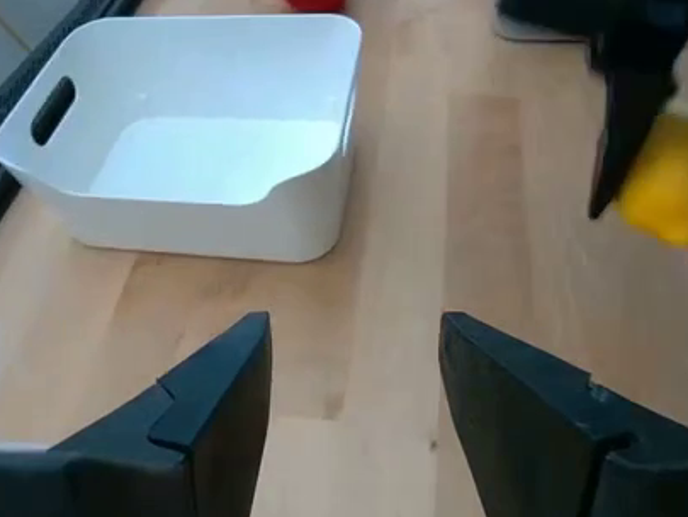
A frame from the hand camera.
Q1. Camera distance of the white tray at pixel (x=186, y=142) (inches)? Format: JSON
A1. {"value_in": 15.4}

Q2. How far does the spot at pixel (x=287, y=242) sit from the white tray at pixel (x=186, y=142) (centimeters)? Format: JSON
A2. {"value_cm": 14.1}

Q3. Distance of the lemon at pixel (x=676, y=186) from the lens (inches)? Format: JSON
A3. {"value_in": 8.4}

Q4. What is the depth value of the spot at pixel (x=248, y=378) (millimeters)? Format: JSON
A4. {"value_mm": 81}

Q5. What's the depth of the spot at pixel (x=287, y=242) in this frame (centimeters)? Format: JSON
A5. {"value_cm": 30.7}

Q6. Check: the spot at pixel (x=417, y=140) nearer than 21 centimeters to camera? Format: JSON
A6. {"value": false}

